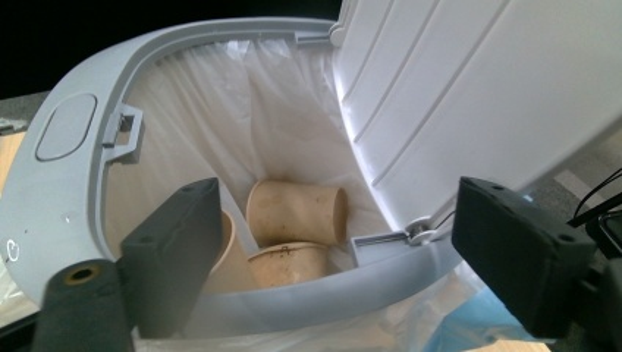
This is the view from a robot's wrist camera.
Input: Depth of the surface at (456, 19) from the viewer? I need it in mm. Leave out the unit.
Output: 118
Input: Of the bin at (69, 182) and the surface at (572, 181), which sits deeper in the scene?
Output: surface at (572, 181)
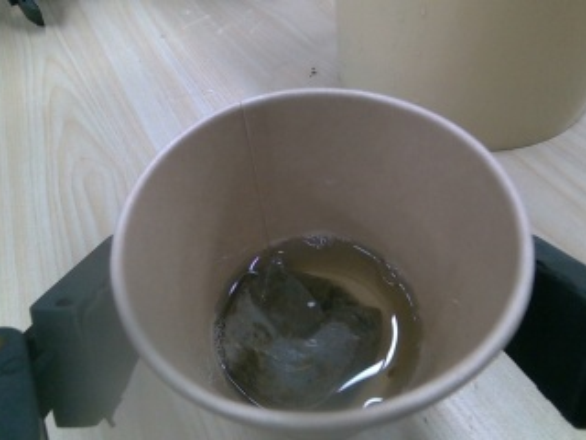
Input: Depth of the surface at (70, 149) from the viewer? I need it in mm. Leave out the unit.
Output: 213
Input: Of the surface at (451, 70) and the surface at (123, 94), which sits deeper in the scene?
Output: surface at (123, 94)
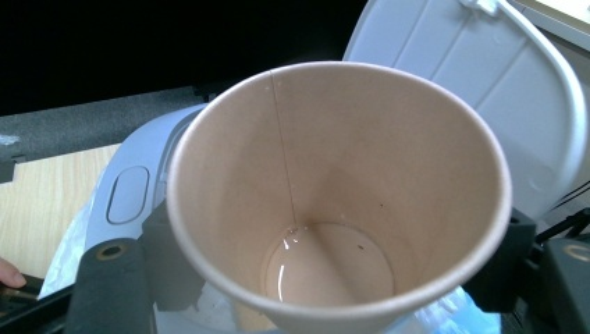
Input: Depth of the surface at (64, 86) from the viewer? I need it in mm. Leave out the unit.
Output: 1320
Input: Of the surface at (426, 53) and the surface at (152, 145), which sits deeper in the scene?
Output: surface at (152, 145)
